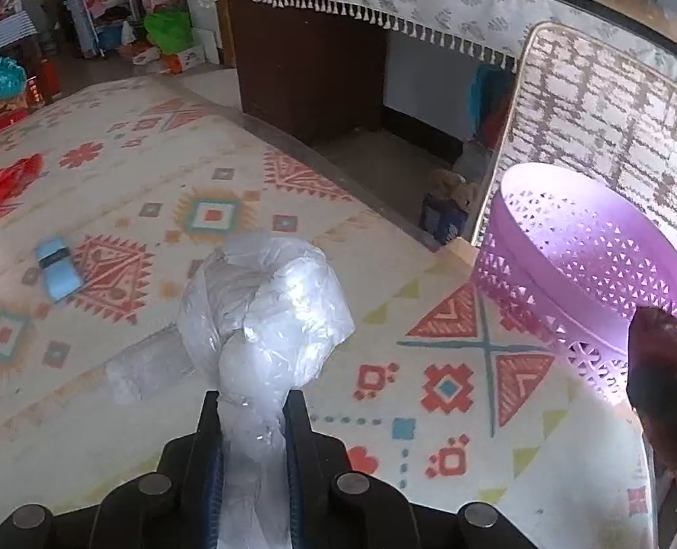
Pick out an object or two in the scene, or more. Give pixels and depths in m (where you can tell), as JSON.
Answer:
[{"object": "crumpled clear plastic bag", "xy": [267, 313]}, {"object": "basket", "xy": [577, 279]}, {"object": "blue toy car", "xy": [58, 269], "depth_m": 0.242}]

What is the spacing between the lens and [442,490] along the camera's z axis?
0.598ft

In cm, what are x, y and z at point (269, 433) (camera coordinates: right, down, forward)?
(-1.6, 3.9, 9.5)

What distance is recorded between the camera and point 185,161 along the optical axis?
1.197 feet

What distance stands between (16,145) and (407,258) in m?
0.517

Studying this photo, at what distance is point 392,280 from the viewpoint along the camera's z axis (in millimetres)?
273

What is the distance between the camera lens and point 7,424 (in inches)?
7.07

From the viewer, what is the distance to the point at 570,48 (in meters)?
0.453

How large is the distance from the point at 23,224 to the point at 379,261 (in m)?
0.321

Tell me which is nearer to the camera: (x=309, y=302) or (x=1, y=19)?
(x=309, y=302)

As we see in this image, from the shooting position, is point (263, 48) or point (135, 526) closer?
point (135, 526)

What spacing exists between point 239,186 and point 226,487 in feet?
0.933

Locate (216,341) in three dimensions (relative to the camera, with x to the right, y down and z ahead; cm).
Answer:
(-3.2, 1.7, 10.3)

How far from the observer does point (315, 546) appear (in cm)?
6.2

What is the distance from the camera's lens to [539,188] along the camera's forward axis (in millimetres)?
371

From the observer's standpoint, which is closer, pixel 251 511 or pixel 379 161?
pixel 251 511

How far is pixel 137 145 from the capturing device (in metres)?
0.389

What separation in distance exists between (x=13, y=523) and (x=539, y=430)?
0.779ft
